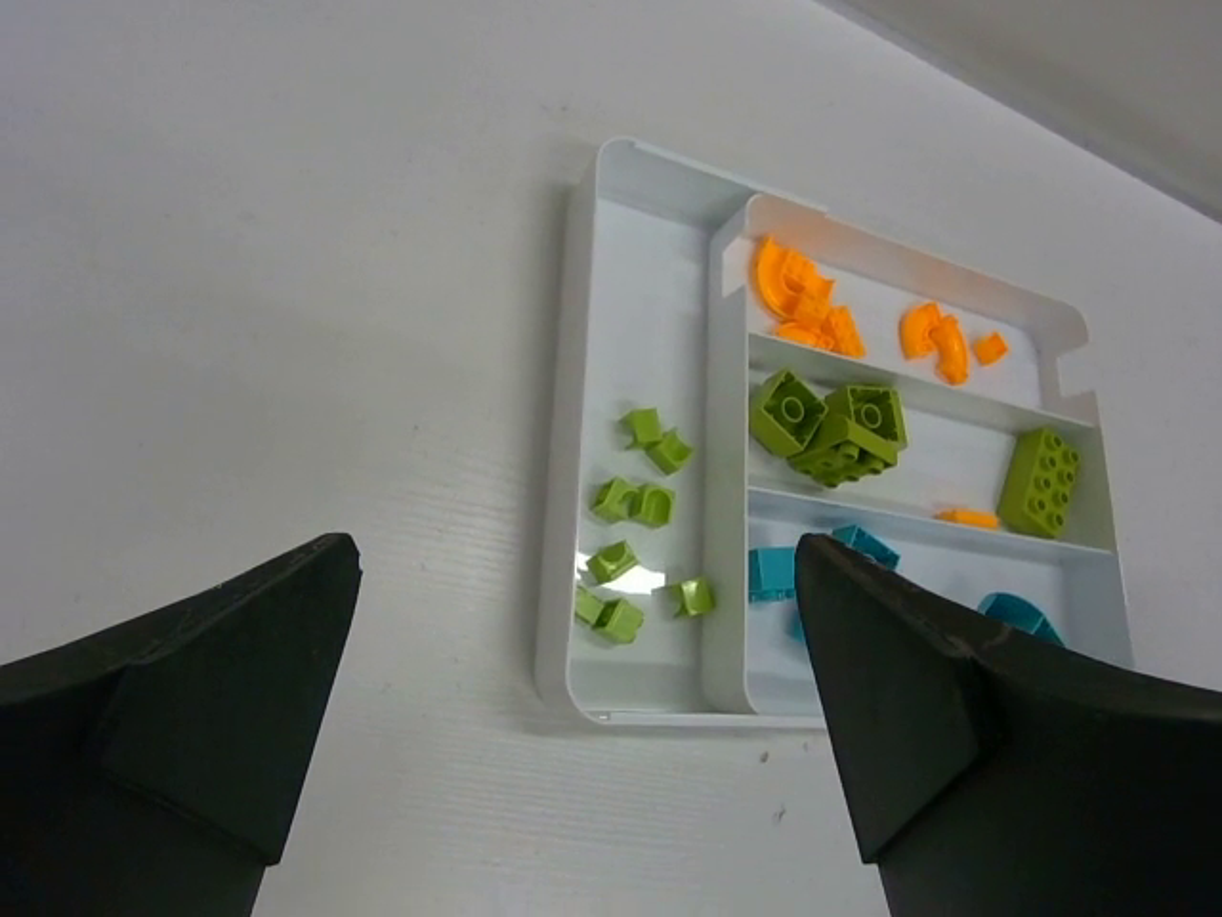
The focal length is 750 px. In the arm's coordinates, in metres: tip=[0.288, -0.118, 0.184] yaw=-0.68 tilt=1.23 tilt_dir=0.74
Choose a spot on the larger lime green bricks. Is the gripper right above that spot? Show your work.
Larger lime green bricks: at (825, 426)
Spot straight below the gripper: (434, 630)
Error right in the image ~ 0.182 m
Error up in the image ~ 0.103 m
Image right, in the arm's axes = (cos(yaw), sin(yaw)) = (cos(-0.68), sin(-0.68)) = (0.778, -0.629)
Image up, in the arm's axes = (-sin(yaw), cos(yaw)) = (0.629, 0.778)
Move = error right * image right + error up * image up = 0.182 * (0.778, -0.629) + 0.103 * (0.629, 0.778) = (0.206, -0.034) m
Goal = tip + move = (0.288, -0.118) + (0.206, -0.034) = (0.494, -0.152) m
Distance to move = sqrt(0.206**2 + (-0.034)**2) = 0.209 m
Lined up (within 0.02 m)? 0.209 >= 0.02, so no
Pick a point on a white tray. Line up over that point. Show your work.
White tray: at (621, 287)
Spot straight below the gripper: (434, 630)
Error right in the image ~ 0.081 m
Error up in the image ~ 0.175 m
Image right, in the arm's axes = (cos(yaw), sin(yaw)) = (cos(-0.68), sin(-0.68)) = (0.778, -0.629)
Image up, in the arm's axes = (-sin(yaw), cos(yaw)) = (0.629, 0.778)
Move = error right * image right + error up * image up = 0.081 * (0.778, -0.629) + 0.175 * (0.629, 0.778) = (0.173, 0.085) m
Goal = tip + move = (0.288, -0.118) + (0.173, 0.085) = (0.461, -0.033) m
Distance to move = sqrt(0.173**2 + 0.085**2) = 0.193 m
Lined up to begin with (within 0.02 m)? 0.193 >= 0.02, so no
